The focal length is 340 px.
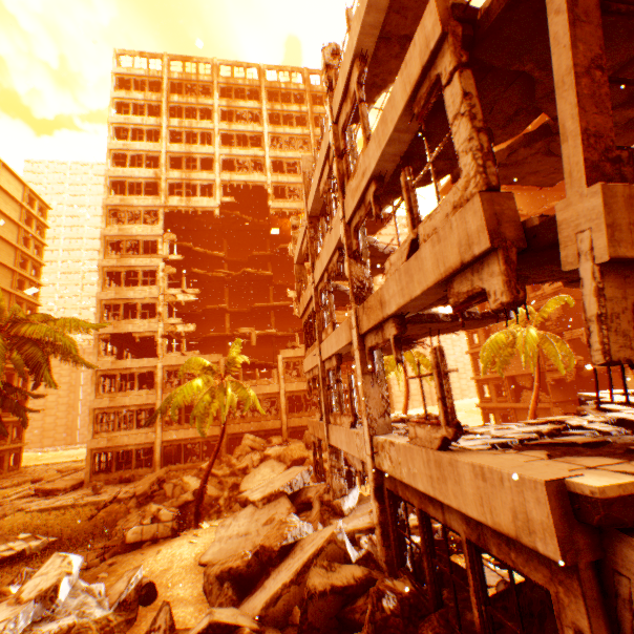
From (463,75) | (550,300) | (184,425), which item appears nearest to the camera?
(463,75)

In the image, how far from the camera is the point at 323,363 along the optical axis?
12924 millimetres

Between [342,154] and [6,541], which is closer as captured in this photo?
[342,154]

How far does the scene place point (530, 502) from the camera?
3197 millimetres

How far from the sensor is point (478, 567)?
435cm

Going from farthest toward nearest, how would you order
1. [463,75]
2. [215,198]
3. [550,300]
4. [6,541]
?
[215,198]
[550,300]
[6,541]
[463,75]

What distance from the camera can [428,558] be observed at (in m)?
5.60

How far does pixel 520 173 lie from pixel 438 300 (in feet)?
13.8

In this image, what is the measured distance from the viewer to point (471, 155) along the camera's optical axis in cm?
397

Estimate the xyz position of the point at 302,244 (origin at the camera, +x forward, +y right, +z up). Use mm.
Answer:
(16859, -700, 3654)

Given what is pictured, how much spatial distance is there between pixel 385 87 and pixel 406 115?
13.6 ft

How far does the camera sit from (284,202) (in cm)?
3430

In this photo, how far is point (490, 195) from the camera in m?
3.78

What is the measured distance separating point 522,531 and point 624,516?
89 cm

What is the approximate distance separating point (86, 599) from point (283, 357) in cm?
2260

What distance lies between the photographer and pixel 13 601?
782 cm

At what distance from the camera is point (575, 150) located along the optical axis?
10.2 ft

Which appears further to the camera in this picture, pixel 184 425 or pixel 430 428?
pixel 184 425

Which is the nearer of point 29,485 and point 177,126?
point 29,485

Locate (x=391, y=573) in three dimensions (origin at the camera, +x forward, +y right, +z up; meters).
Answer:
(6.97, 1.55, -5.37)

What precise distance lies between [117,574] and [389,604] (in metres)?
10.8

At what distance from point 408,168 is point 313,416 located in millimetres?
26191

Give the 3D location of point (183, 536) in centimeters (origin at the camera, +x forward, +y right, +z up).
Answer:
(1377, -548, -902)
